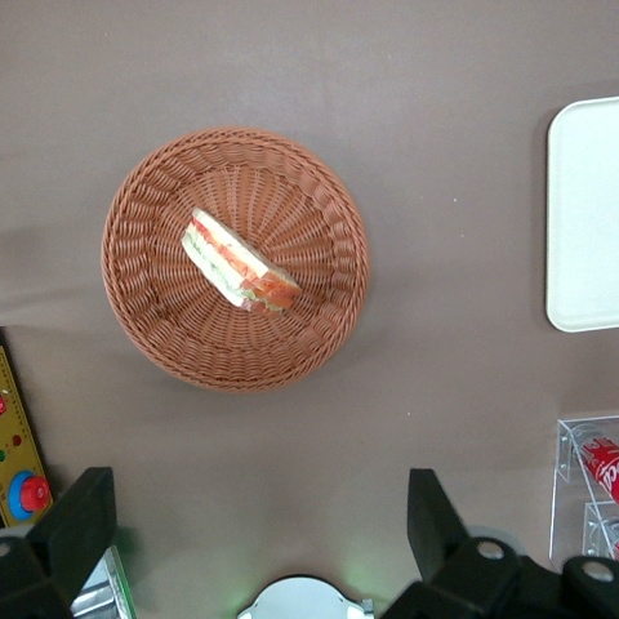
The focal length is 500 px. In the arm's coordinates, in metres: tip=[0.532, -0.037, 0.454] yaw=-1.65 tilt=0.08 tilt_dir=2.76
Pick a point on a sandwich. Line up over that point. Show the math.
Sandwich: pixel (239, 262)
Going straight down, the gripper lands at: (298, 271)
Gap right in the image ≈ -0.055 m
Gap up in the image ≈ 0.024 m
Image right, in the arm's axes = (cos(yaw), sin(yaw)) = (cos(-1.65), sin(-1.65)) = (-0.079, -0.997)
Image up, in the arm's axes = (-sin(yaw), cos(yaw)) = (0.997, -0.079)
Move = gap right × image right + gap up × image up = -0.055 × (-0.079, -0.997) + 0.024 × (0.997, -0.079) = (0.028, 0.053) m
Target = tip + move = (0.532, -0.037) + (0.028, 0.053) = (0.560, 0.016) m
Length of the move = √(0.028² + 0.053²) = 0.060 m
Already lined up (within 0.02 m)? 0.060 ≥ 0.02, so no
